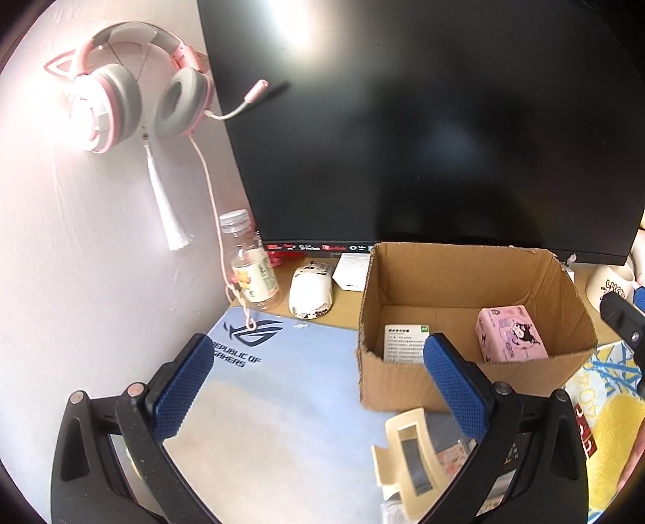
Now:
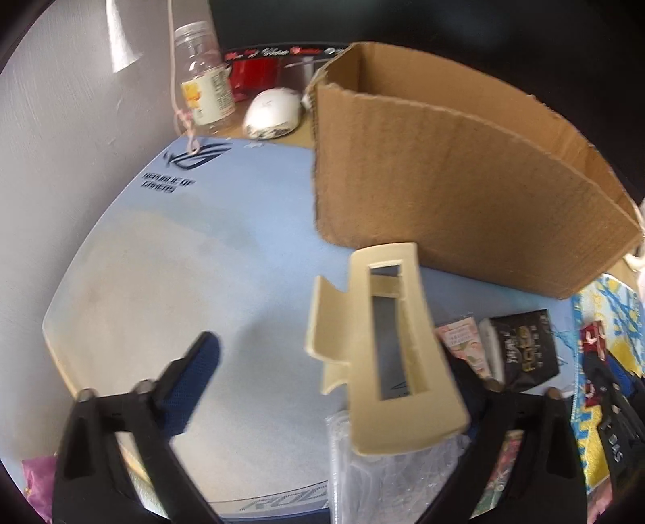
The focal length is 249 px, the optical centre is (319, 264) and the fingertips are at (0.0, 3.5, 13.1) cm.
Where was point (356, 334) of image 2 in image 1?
[399, 469]
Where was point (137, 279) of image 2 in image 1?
[230, 436]
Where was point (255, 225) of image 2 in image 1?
[317, 400]
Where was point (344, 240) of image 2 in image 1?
[379, 409]
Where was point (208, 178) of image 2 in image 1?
[271, 357]
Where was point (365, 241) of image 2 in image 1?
[392, 409]
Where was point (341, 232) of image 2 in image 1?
[377, 406]
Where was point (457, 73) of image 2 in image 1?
[451, 253]
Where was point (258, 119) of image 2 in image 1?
[301, 304]
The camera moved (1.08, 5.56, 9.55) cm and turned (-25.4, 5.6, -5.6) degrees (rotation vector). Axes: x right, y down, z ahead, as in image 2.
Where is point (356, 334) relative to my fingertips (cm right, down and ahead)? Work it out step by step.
Match in image 1: (399, 469)
Lens distortion: too large to triangulate
Estimated depth ≈ 9.6 cm
Right of the camera = (x - centre x) × depth / focal length = (356 - 319) × 9.6 / 249 = 1.4 cm
Down from the camera = (y - centre y) × depth / focal length = (334 - 264) × 9.6 / 249 = 2.7 cm
Offset = (right, down, depth) - fingertips = (1.4, 2.7, 9.6) - (0.0, 3.5, 13.1) = (1.4, -0.8, -3.5) cm
Between the fingers? maybe
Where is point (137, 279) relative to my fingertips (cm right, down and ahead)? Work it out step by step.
Match in image 1: (230, 436)
Lens distortion: too large to triangulate
Estimated depth ≈ 15.4 cm
Right of the camera ≈ -14.0 cm
Down from the camera ≈ 1.2 cm
Offset = (right, down, depth) - fingertips = (-14.0, 1.2, 15.4) - (0.0, 3.5, 13.1) = (-14.0, -2.3, 2.3) cm
Between the fingers? no
